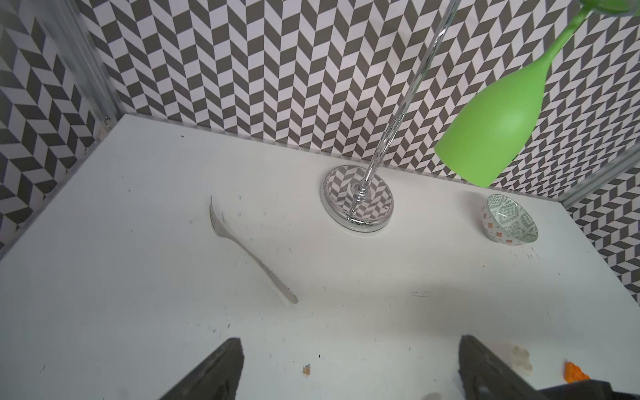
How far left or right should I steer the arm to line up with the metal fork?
Left: 6.5 in
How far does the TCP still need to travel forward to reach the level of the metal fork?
8.4 in
